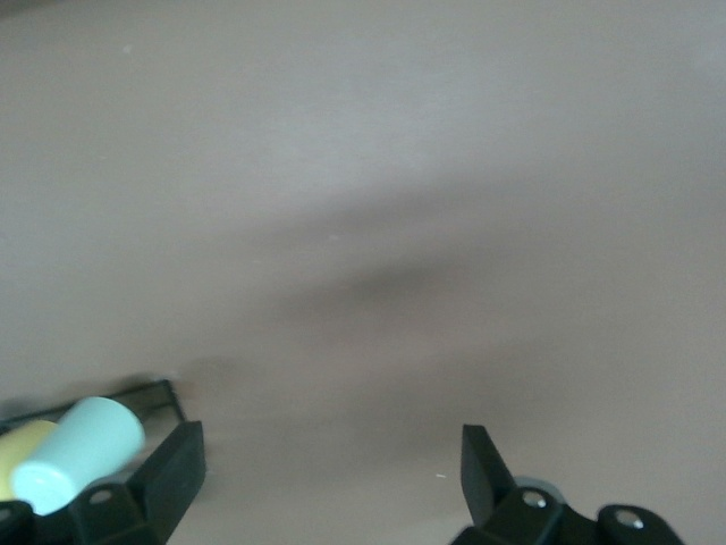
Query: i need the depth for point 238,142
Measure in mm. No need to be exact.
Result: Roughly 455 millimetres.
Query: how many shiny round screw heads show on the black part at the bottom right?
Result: two of them
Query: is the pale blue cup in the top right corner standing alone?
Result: no, the pale blue cup is at the bottom left, next to something yellow.
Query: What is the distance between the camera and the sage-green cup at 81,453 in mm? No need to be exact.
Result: Close to 382 millimetres.
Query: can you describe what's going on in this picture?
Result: it's mostly a plain greyish surface with soft, blurry shadows across the middle. black gripper parts poke in along the bottom edge, and at the lower left there's a pale blue cup-like thing next to a yellow one.
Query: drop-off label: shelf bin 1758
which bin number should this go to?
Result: bin 1758
